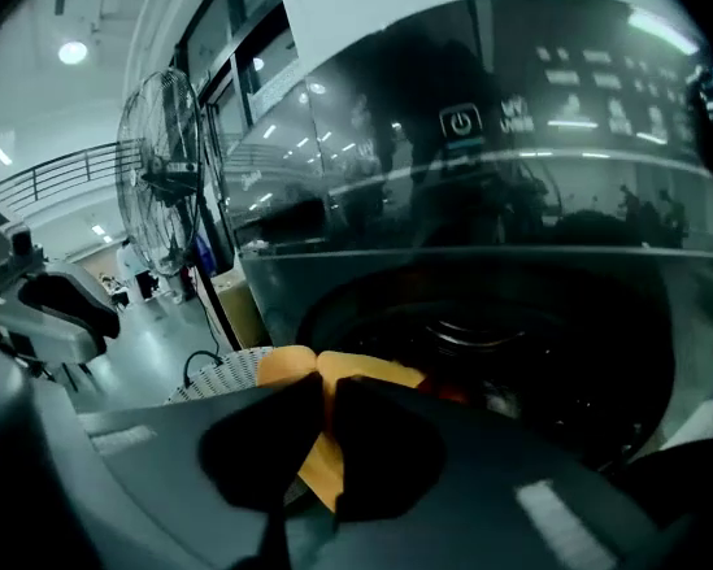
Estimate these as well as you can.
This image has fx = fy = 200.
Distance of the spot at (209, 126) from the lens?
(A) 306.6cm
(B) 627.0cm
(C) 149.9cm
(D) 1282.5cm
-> (C)
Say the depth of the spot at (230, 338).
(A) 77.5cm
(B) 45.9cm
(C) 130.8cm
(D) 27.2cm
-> (A)
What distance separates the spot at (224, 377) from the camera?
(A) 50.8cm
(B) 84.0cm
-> (A)
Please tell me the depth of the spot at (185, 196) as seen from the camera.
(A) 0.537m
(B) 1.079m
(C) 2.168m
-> (A)
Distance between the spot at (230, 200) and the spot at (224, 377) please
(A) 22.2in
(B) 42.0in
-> (A)
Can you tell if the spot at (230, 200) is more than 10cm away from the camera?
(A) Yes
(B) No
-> (A)
